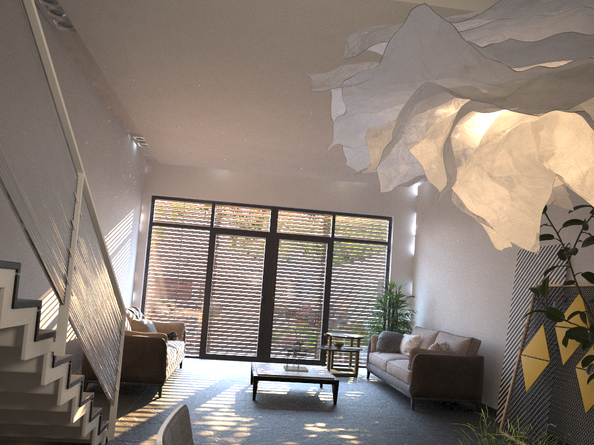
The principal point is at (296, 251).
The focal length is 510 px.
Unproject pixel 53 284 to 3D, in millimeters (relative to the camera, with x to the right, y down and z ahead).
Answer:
(-1204, 166, 2542)

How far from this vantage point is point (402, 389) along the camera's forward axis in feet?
21.4

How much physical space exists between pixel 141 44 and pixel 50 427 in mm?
3280

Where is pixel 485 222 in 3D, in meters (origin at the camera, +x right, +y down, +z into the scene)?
(0.52, -0.08, 1.42)

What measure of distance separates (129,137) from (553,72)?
7.73 meters

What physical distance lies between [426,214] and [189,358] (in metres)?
5.01

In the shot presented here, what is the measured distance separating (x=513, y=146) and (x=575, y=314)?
11.6 ft

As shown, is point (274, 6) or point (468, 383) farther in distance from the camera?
point (468, 383)

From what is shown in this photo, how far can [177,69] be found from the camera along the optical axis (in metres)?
5.05

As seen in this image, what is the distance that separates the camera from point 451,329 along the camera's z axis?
787 cm

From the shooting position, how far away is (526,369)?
530 centimetres

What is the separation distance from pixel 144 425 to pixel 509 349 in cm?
407

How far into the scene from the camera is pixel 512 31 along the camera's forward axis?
106 cm

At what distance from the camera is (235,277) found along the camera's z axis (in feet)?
31.5

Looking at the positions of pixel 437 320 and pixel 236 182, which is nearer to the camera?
pixel 437 320

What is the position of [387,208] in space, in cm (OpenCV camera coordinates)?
(174, -81, 985)

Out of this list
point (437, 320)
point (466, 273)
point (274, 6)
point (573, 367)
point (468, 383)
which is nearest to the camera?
point (274, 6)

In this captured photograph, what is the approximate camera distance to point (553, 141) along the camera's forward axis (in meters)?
1.11

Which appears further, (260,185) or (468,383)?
(260,185)

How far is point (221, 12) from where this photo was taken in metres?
3.95

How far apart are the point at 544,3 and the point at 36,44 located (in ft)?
6.54

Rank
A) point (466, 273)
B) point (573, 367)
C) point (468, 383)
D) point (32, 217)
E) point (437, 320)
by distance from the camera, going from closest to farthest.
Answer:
point (32, 217)
point (573, 367)
point (468, 383)
point (466, 273)
point (437, 320)

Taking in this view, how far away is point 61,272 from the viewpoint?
263 cm
